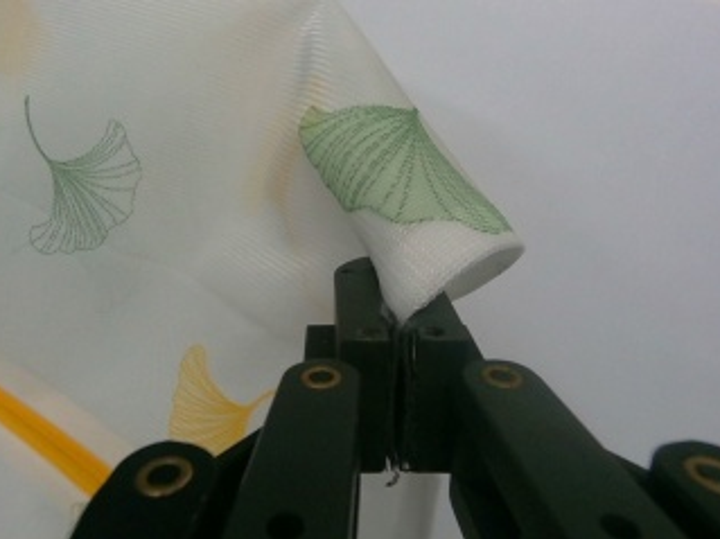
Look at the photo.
How far back from the lens is the cloth seen at (x=199, y=170) in inches?
=> Approx. 7.1 in.
What's the z-distance of the spot at (x=80, y=283) from the camera in inches?
=> Approx. 7.5 in.
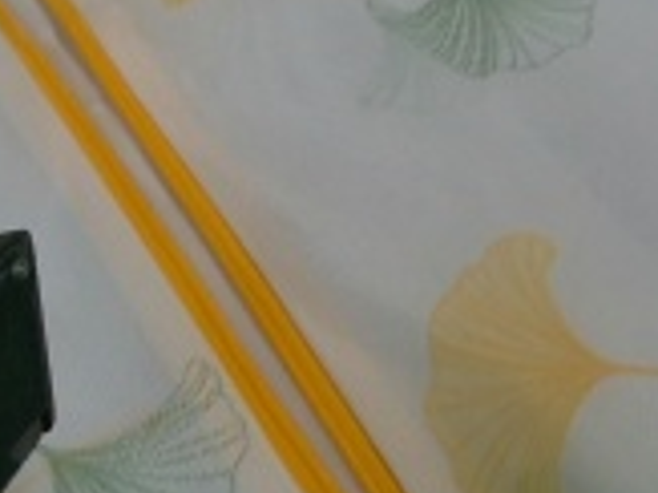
How far back from the lens is the zipper seen at (x=143, y=191) in inches?
=> Approx. 7.6 in.
What's the z-distance of the spot at (x=454, y=208) from the camera in inches?
=> Approx. 7.3 in.
